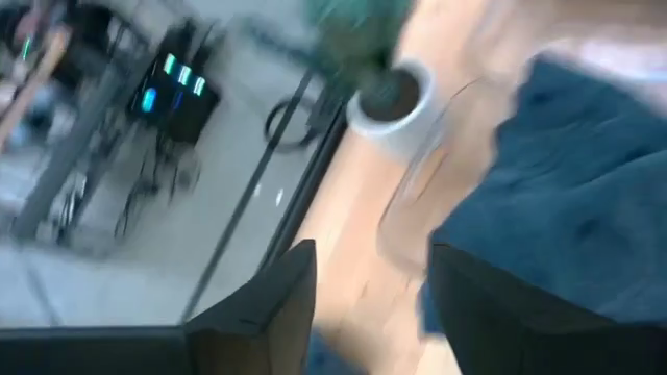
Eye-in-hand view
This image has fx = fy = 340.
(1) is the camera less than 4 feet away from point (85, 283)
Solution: no
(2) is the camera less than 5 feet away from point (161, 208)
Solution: no
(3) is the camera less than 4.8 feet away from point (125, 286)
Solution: no
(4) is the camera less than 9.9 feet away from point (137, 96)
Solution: yes
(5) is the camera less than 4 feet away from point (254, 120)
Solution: no
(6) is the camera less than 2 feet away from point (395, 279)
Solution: yes
